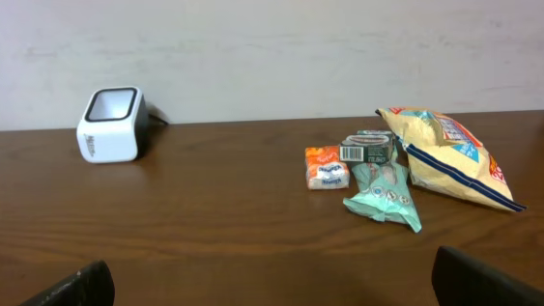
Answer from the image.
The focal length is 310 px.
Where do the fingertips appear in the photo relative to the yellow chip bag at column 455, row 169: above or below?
The fingertips appear below the yellow chip bag at column 455, row 169 in the photo.
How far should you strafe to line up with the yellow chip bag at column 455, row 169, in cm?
21.1 cm to the right, roughly.
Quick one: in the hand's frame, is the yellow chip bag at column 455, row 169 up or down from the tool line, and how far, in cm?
Move the gripper 7.4 cm down.
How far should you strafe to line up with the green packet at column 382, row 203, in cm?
12.5 cm to the right, roughly.
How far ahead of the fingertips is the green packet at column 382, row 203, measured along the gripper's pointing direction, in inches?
About 8.7 in.
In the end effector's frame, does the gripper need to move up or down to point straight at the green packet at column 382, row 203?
Go down.
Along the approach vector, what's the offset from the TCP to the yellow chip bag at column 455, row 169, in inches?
About 9.7 in, forward only.
